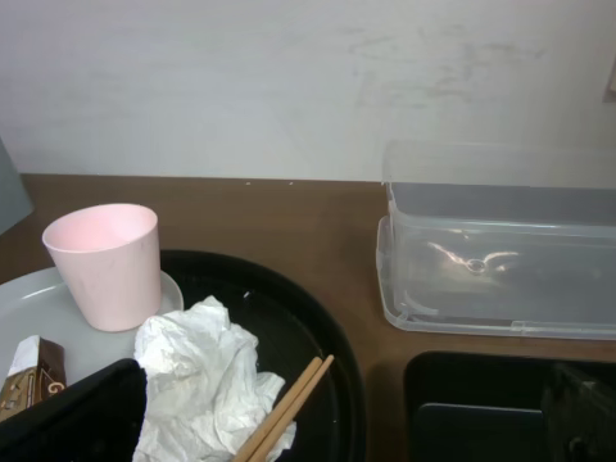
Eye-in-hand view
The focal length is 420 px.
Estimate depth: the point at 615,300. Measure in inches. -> ~12.4 inches.
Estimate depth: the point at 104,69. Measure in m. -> ~0.587 metres.
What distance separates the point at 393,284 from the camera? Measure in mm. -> ~352 millimetres.
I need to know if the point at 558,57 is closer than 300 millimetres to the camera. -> No.
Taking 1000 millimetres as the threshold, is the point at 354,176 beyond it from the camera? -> No.
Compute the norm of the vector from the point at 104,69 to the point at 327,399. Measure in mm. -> ~537 millimetres.
